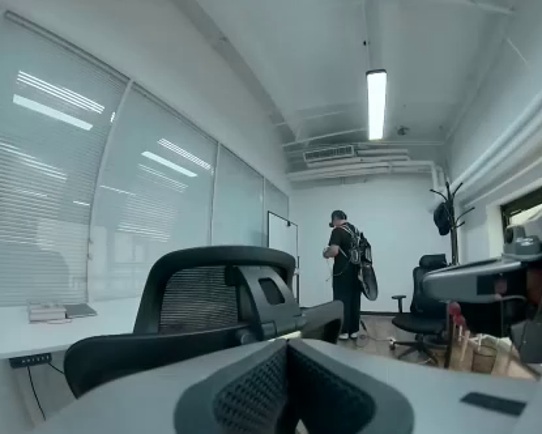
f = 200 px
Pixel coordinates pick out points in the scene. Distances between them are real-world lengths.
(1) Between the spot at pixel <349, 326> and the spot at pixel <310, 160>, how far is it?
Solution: About 9.2ft.
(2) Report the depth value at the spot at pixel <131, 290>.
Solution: Its depth is about 3.9ft.
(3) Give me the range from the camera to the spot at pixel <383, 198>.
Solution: Estimated at 10.8ft.
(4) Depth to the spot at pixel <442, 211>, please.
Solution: About 4.5ft from the camera.
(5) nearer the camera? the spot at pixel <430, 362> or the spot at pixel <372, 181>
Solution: the spot at pixel <430, 362>
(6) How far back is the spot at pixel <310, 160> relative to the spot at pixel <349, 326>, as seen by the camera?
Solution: 4.8ft behind.
